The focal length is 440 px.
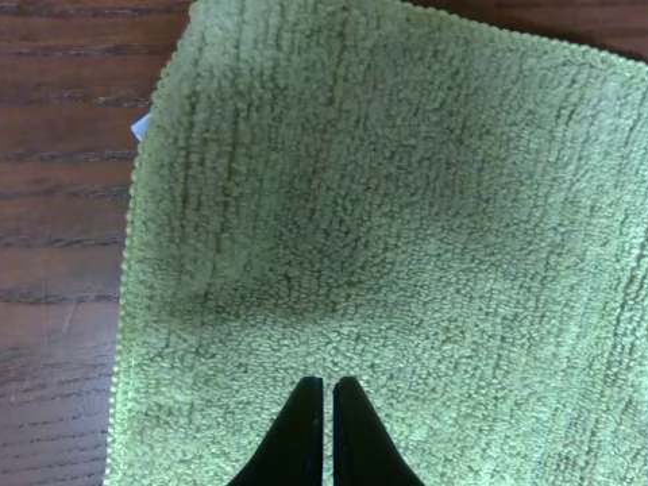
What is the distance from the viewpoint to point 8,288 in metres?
0.105

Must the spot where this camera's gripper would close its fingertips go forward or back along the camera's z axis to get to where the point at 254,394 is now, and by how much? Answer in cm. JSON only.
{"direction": "forward", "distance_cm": 1.8}

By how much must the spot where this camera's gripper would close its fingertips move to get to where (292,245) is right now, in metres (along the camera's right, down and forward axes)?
(-0.007, -0.033, 0.011)

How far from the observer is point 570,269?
115mm

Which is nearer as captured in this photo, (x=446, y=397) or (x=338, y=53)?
(x=338, y=53)

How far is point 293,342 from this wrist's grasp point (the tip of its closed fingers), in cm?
2.0

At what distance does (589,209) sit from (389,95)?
0.198ft

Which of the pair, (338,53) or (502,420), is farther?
(502,420)

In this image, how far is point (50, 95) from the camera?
9.8 centimetres

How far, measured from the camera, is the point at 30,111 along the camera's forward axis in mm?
98

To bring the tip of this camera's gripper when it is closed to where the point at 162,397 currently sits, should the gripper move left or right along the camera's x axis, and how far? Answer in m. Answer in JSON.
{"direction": "left", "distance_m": 0.040}

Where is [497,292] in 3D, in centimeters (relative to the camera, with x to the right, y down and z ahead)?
(4.6, 1.3, 11.5)

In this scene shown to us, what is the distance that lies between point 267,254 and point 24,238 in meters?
0.058

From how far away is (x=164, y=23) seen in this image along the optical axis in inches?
3.85

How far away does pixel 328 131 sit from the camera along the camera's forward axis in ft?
0.333

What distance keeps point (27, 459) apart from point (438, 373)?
111 millimetres

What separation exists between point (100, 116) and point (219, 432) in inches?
3.28

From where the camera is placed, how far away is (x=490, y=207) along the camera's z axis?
11.0 cm

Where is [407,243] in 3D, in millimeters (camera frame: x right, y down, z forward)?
(21, 0, 109)

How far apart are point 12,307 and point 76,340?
1.7cm

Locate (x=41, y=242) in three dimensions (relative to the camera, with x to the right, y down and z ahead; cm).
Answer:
(-6.8, 0.0, 10.4)

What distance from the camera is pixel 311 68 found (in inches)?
3.87

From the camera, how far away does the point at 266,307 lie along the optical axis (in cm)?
10.9

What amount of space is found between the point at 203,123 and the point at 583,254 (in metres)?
0.102
